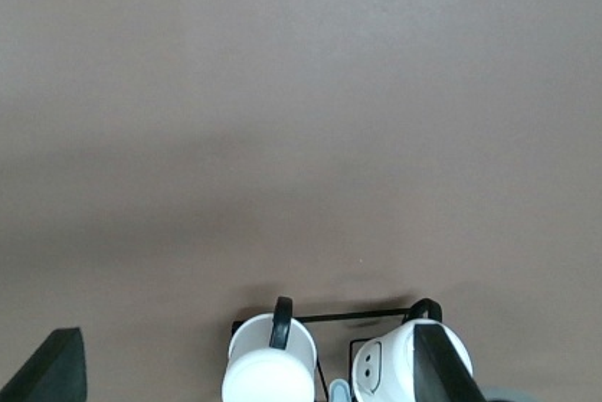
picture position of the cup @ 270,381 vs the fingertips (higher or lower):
lower
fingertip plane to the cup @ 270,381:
0.326 m
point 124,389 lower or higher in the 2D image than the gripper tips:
lower
